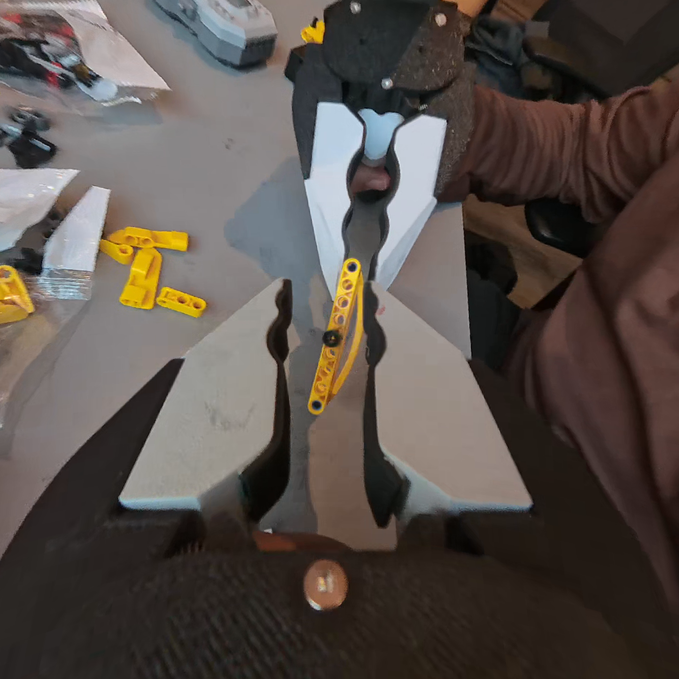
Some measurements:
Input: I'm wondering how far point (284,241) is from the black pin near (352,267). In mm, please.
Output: 94 mm
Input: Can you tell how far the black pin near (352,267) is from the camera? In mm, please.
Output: 171 mm
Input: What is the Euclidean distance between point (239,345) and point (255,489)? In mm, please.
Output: 39 mm
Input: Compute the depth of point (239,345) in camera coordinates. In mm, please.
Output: 99 mm
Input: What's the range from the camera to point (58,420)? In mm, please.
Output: 156 mm
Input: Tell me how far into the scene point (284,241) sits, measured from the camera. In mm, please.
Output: 248 mm
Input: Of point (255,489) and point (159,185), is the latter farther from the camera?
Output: yes
